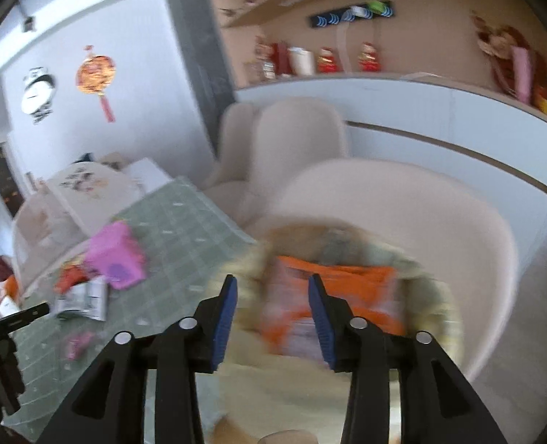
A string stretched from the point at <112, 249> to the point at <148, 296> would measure 0.091 m.
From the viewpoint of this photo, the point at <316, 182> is 0.279 m away.
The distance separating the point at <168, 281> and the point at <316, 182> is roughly 0.262 m.
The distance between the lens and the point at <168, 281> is 0.313 m.
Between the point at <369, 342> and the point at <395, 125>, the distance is 0.785 m.
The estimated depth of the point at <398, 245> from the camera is 0.239 m.
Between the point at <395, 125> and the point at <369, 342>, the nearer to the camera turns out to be the point at <369, 342>.
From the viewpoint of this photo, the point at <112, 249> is 0.274 m away.
